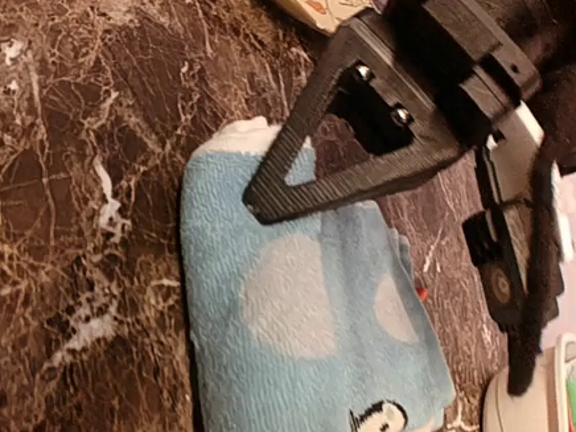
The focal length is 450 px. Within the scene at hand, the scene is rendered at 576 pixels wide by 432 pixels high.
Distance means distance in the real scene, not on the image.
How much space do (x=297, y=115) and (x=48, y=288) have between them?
0.104 meters

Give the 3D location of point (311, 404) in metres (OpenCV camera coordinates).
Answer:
(0.009, 0.061, 0.138)

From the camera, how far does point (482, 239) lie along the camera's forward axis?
17.5 cm

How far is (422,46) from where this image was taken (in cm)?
15.1

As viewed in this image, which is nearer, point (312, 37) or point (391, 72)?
point (391, 72)

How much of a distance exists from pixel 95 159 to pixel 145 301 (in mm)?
55

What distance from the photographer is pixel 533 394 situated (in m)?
0.299

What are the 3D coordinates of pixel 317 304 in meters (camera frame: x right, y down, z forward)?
(0.011, 0.030, 0.154)

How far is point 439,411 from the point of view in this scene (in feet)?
0.736

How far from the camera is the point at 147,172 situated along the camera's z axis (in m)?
0.171

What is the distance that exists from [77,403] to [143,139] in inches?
4.12

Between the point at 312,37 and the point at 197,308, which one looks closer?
the point at 197,308

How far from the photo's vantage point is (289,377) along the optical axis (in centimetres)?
13.9

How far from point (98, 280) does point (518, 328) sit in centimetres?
16.1

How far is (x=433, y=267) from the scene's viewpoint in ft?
1.127

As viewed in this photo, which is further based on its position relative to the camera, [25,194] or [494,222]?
[494,222]

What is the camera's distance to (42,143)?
5.50 inches

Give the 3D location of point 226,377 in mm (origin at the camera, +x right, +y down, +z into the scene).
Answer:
(-19, 52, 139)

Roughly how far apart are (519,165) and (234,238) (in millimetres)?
118

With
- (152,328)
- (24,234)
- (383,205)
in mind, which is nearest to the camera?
(24,234)

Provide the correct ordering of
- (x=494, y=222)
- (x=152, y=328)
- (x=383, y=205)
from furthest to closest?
(x=383, y=205), (x=494, y=222), (x=152, y=328)

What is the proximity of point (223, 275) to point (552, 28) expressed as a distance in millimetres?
179

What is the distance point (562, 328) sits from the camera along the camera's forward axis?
22.40 inches
